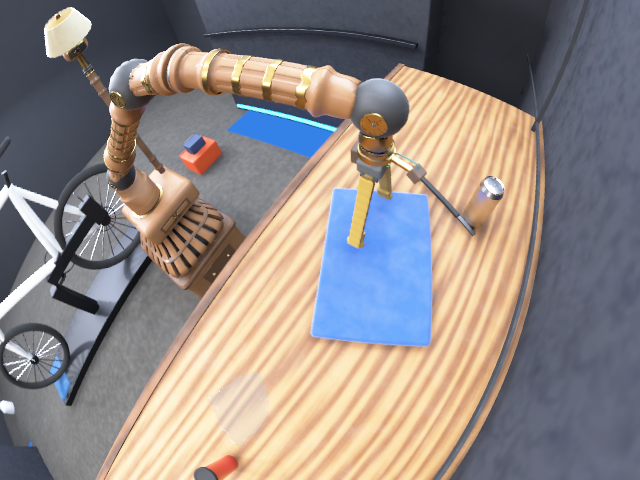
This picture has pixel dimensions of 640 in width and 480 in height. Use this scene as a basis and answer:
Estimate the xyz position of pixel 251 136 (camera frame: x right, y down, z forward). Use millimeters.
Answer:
(-648, -979, 2278)

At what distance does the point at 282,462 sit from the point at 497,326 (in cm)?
61.7

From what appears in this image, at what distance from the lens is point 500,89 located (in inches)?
62.85

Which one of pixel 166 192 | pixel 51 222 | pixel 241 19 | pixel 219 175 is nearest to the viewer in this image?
pixel 166 192

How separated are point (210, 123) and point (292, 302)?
2.66 meters

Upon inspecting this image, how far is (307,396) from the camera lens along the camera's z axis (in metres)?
0.52

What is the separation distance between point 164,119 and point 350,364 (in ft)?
12.00

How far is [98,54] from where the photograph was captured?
205.8cm

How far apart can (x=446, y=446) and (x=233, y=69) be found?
86.2 centimetres

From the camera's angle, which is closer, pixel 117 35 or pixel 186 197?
pixel 186 197

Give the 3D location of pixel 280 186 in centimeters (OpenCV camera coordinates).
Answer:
(-30.4, -41.1, 196.1)

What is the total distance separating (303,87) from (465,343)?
62.8 centimetres

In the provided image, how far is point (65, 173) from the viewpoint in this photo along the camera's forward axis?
8.194 ft

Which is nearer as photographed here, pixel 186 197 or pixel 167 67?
pixel 167 67

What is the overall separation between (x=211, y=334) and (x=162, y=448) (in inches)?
15.43

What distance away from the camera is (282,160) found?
6.855 feet

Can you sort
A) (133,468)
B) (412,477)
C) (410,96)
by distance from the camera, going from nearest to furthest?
(412,477), (133,468), (410,96)

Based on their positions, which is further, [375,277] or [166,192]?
[166,192]

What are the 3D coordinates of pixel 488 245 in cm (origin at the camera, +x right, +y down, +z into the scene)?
(47.2, 1.5, 62.6)

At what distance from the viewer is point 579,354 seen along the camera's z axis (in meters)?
0.26

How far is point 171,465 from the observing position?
1.435ft

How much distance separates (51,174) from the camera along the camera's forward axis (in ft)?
7.47

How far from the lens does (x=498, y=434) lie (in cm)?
34.4
